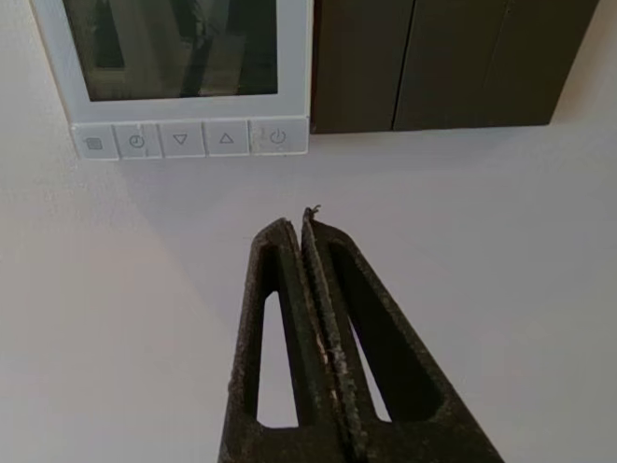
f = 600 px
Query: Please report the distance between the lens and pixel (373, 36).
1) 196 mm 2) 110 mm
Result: 1)
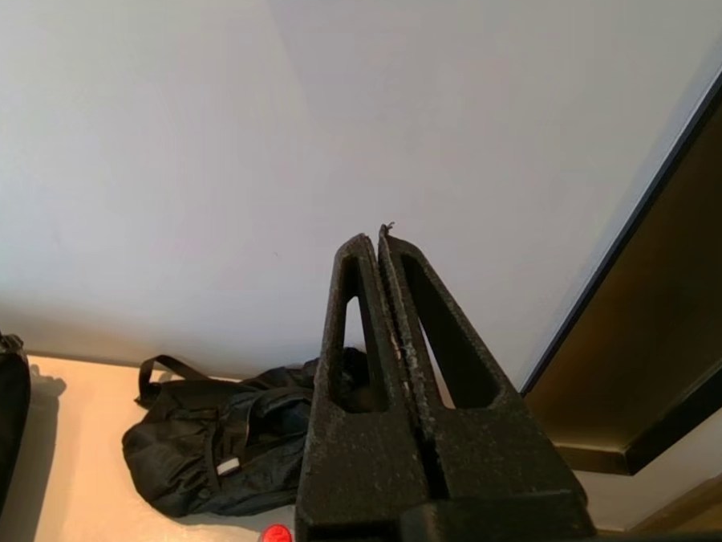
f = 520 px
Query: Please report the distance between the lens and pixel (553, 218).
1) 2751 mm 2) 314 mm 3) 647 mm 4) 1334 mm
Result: 3)
